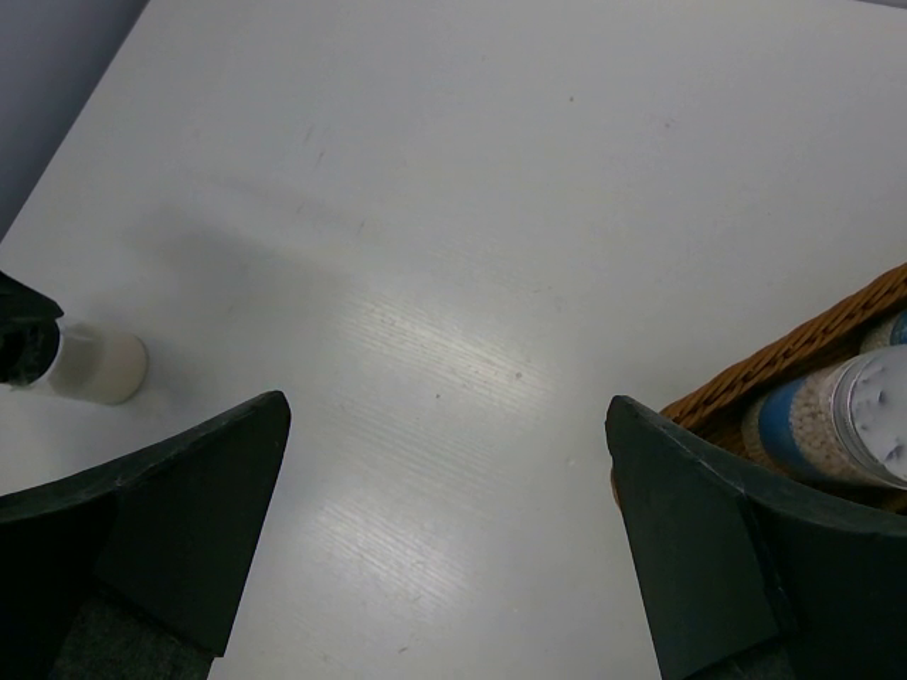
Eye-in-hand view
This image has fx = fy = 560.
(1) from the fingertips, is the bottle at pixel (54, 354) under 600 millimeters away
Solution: yep
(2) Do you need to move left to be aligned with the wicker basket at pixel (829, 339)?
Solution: nope
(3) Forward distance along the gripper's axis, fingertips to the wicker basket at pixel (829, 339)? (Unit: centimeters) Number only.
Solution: 12
